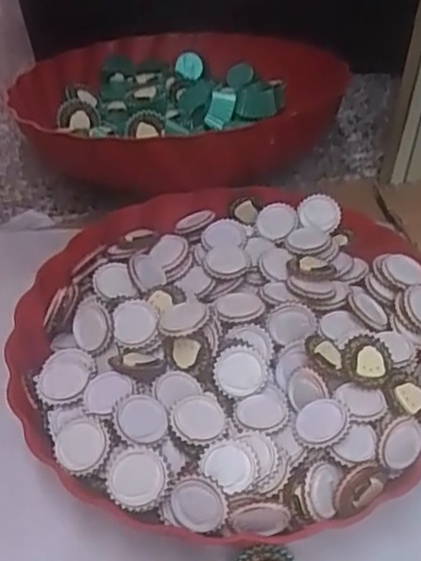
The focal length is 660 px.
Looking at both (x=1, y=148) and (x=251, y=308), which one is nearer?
(x=251, y=308)

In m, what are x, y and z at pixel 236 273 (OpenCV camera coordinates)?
(0.016, -0.003, 0.398)

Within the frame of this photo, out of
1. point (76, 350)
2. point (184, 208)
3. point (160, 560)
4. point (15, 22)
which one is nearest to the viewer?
point (160, 560)

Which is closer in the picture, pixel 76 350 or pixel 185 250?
pixel 76 350

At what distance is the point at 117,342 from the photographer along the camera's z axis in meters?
0.355

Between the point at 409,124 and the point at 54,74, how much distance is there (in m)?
0.310

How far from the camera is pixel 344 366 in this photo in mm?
331

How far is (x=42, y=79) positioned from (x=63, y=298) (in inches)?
11.69

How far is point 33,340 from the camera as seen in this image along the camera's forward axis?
1.231 ft

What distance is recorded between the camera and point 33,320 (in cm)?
37.8

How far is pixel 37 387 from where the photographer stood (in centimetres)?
34.0

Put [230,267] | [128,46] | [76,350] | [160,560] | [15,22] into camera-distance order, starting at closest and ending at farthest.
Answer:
[160,560], [76,350], [230,267], [128,46], [15,22]

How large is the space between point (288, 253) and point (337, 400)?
0.369 feet

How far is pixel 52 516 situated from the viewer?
12.71 inches

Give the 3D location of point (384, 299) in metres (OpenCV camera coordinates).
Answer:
(0.102, 0.011, 0.384)

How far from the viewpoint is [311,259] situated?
39.4cm

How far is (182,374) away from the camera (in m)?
0.344

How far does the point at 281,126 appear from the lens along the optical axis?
42.7 centimetres

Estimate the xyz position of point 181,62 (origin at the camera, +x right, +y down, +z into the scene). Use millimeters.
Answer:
(-24, -179, 577)

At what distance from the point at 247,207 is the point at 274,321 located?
104 millimetres

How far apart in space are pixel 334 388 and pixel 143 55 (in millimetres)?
382

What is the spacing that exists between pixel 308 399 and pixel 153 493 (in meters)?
0.093

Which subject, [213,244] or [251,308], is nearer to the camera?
[251,308]
